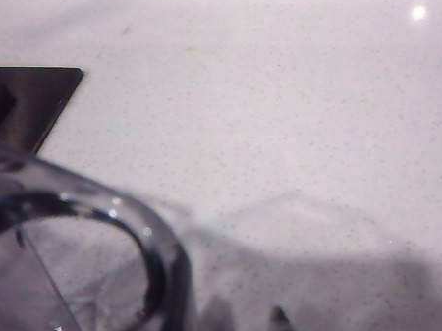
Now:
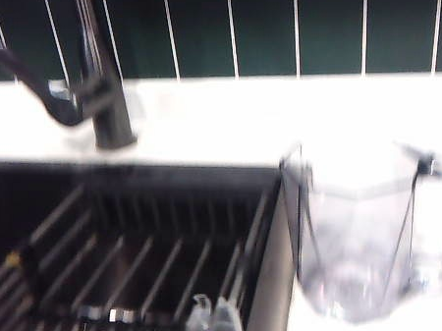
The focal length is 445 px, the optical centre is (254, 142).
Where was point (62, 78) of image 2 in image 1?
out of view
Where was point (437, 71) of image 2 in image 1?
out of view
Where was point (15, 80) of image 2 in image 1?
out of view
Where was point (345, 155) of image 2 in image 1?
[157, 50]
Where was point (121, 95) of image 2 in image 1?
out of view
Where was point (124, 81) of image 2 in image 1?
out of view
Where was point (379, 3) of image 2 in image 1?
out of view
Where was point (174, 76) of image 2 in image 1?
out of view
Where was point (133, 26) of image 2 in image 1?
out of view
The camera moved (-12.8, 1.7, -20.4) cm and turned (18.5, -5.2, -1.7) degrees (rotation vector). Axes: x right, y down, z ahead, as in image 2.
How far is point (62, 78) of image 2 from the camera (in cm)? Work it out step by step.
Match in image 1: out of view, so can't triangulate
Estimated depth ~ 60.5 cm
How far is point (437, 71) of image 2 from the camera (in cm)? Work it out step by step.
Match in image 1: out of view, so can't triangulate
Estimated depth ~ 51.3 cm
